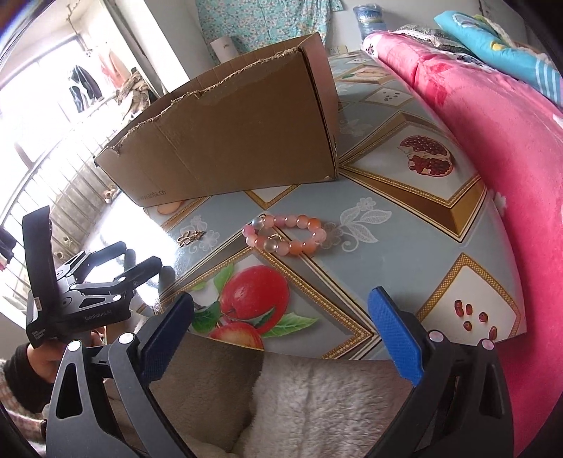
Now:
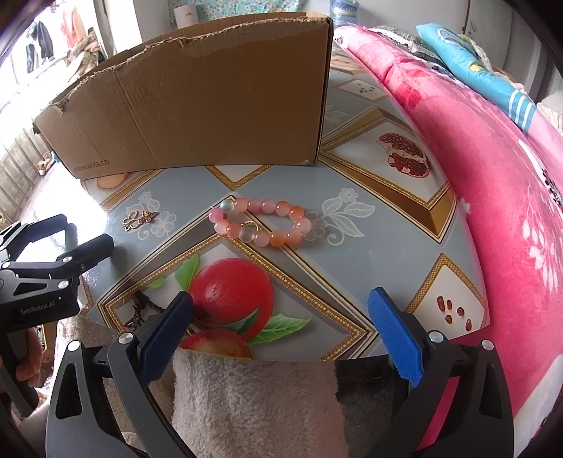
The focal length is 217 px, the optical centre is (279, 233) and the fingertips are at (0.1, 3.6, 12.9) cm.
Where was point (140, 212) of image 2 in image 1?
[192, 232]
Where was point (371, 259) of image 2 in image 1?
[383, 263]
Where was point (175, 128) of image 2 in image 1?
[212, 162]
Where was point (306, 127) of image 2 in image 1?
[317, 147]
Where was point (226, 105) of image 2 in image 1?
[246, 139]
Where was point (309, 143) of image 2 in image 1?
[325, 161]
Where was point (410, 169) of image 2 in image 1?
[430, 169]
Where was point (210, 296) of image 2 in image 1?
[238, 296]
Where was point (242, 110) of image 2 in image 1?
[260, 142]
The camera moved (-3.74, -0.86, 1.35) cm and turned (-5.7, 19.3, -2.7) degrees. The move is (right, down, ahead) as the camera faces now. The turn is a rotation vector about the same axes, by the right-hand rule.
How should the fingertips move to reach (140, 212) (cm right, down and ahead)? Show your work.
In image 1: (192, 232)
Lens distortion: too large to triangulate
Depth by eye ≈ 15.0 cm
Right of the camera ≈ -11.3 cm
Down from the camera ≈ -1.7 cm
From the fingertips = (right, down, depth) - fingertips = (-11.3, -1.7, 15.0) - (0.1, 3.6, 12.9) = (-11.4, -5.3, 2.1) cm
Between the fingers? no
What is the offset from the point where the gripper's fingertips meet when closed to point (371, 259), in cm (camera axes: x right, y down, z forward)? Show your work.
In image 1: (383, 263)
Lens distortion: small
Corrected for the turn = (383, 263) rotated by (5.7, -19.3, 2.7) degrees = (302, 242)
Parallax in x = 302 - 371 = -69 px
Pixels from centre = 302 - 279 = 23 px
Depth = (focal length · move right - pixels from centre · move ahead) / parallax = (217 · (-3.74) - 23 · 1.35) / (-69) = (-811.58 - 31.05) / (-69) = -842.63 / (-69) = 12.2 cm
Right of the camera ≈ 5.6 cm
Down from the camera ≈ 1.6 cm
From the fingertips = (right, down, depth) - fingertips = (5.6, 1.6, 12.2) - (0.1, 3.6, 12.9) = (5.5, -2.0, -0.7) cm
Between the fingers? no
